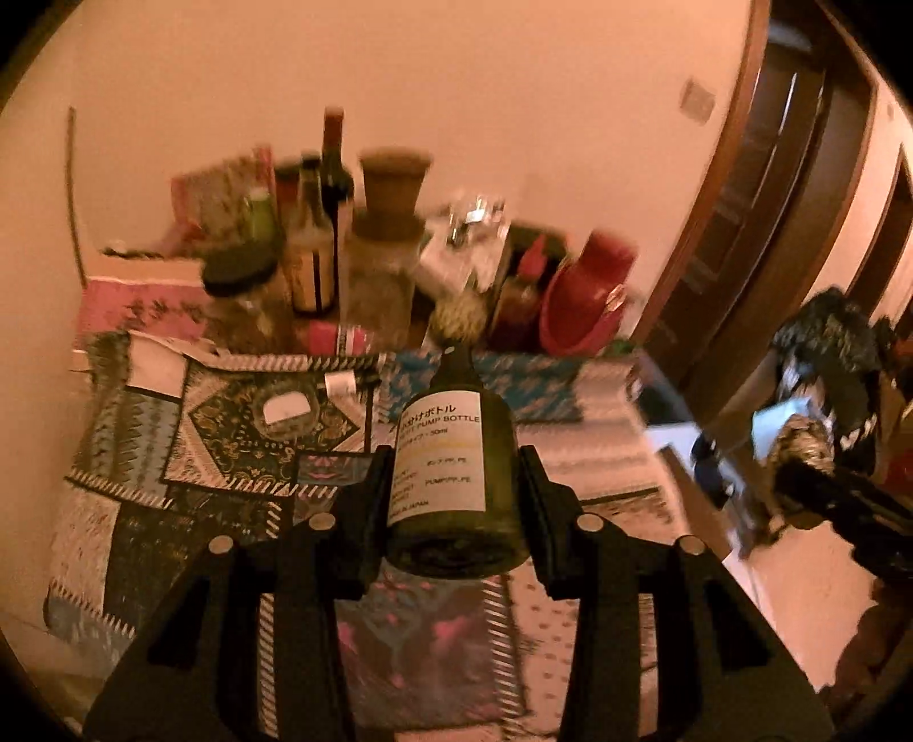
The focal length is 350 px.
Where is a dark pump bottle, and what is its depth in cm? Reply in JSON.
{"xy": [455, 511], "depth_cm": 8.1}
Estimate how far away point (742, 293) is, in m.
1.16
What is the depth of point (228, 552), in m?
0.06
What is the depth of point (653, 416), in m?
1.45
